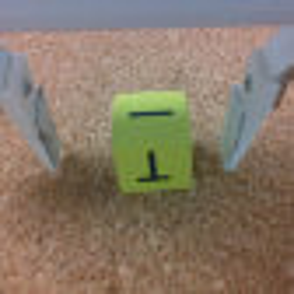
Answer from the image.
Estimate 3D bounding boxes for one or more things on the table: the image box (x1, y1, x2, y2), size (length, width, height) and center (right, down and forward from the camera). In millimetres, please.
1. yellow-green cube: [112, 91, 192, 192], [34, 32, 35], [3, -2, 175] mm

